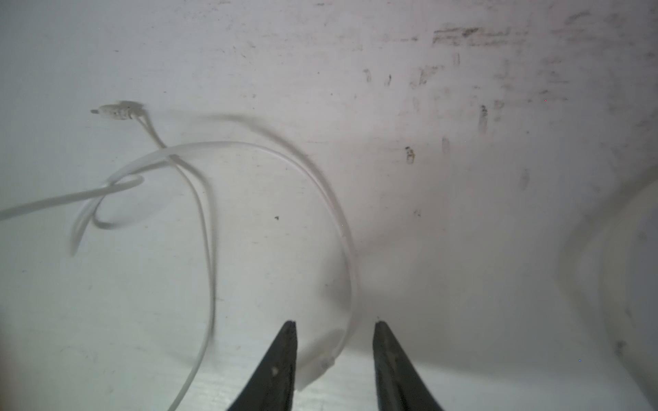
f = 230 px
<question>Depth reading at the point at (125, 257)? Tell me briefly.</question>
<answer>Its depth is about 0.147 metres.</answer>
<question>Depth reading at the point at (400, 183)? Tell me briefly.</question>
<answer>Its depth is about 0.132 metres.</answer>
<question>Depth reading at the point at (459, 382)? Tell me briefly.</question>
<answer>Its depth is about 0.119 metres.</answer>
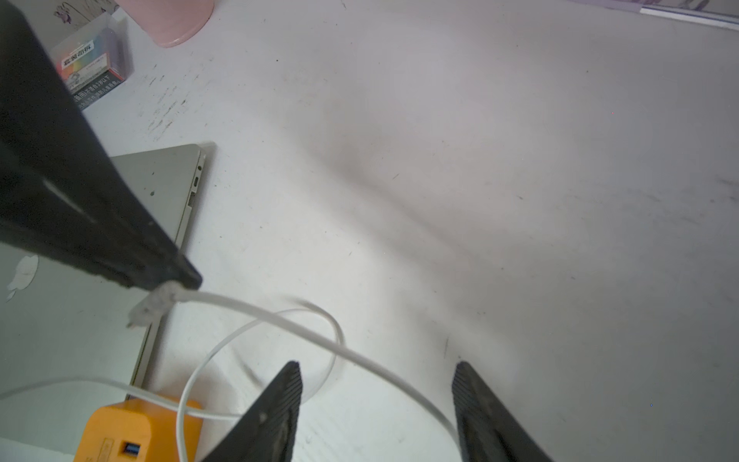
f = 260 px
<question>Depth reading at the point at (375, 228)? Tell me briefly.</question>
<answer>Its depth is about 0.185 metres.</answer>
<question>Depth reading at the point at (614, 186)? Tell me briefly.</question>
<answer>Its depth is about 0.161 metres.</answer>
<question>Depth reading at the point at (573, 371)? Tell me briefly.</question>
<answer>Its depth is about 0.135 metres.</answer>
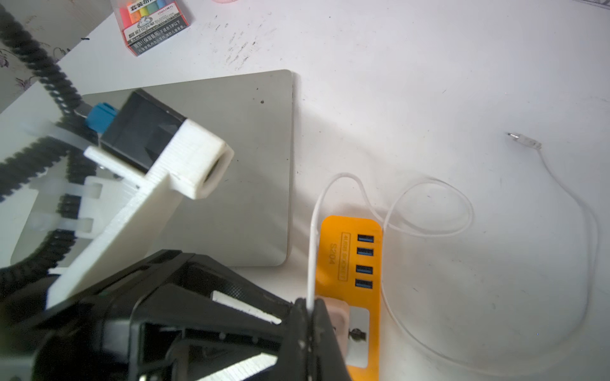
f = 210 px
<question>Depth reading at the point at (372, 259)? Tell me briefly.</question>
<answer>Its depth is about 0.161 metres.</answer>
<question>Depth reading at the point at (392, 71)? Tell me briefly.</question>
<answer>Its depth is about 0.266 metres.</answer>
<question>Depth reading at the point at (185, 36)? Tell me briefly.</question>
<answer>Its depth is about 0.342 metres.</answer>
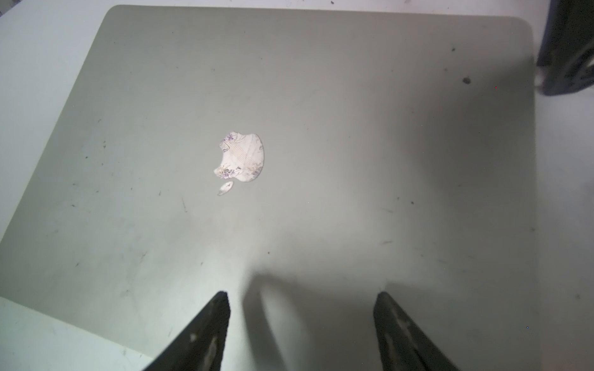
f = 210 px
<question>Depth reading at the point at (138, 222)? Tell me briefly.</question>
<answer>Its depth is about 0.131 metres.</answer>
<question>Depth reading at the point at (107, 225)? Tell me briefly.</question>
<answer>Its depth is about 0.133 metres.</answer>
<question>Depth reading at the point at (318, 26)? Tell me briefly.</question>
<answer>Its depth is about 0.147 metres.</answer>
